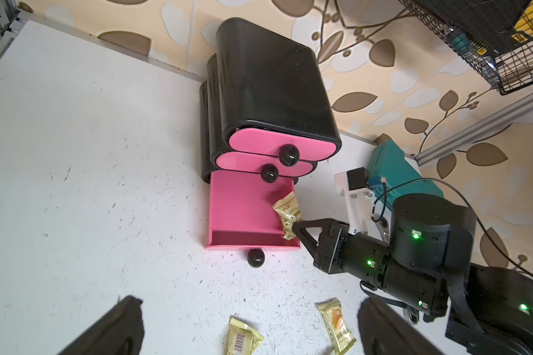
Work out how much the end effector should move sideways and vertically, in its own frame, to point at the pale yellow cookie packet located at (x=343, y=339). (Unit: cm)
16.4 centimetres to the right; 34.4 centimetres down

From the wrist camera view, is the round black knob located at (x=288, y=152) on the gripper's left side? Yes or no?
no

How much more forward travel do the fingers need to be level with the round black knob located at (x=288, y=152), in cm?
24.7 centimetres

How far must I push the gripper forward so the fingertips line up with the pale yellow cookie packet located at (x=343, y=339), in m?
0.182 metres

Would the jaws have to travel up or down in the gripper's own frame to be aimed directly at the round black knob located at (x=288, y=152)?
down

